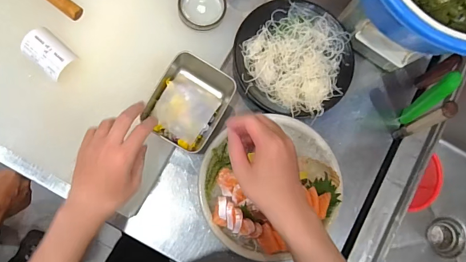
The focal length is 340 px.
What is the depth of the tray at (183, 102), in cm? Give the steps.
Endpoints: (212, 65), (166, 140)
Actual span ≈ 13.7 cm
Apparent span = sqrt((212 - 166)^2 + (140 - 65)^2) = 88 px
Depth = focal length * actual span / apparent span = 340 * 13.7 / 88 = 52.9 cm
